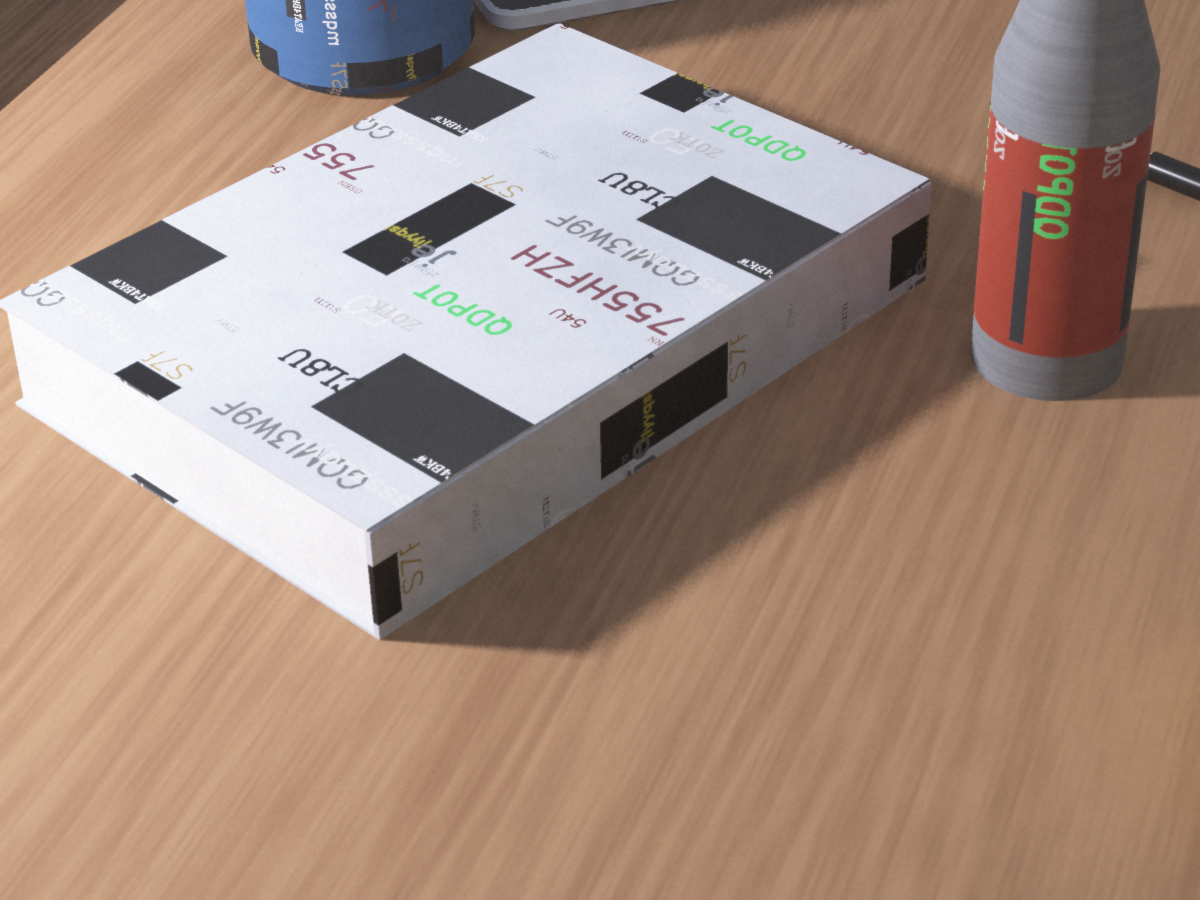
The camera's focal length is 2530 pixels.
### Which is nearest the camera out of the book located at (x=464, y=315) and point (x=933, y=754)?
Point (x=933, y=754)

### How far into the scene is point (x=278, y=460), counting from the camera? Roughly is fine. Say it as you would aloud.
Six hundred forty millimetres

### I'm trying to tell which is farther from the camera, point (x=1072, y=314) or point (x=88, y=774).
Point (x=1072, y=314)

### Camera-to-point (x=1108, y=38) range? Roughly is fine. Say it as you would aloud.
Six hundred fifty-three millimetres

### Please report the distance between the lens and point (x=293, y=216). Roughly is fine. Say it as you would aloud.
Seven hundred thirty-six millimetres

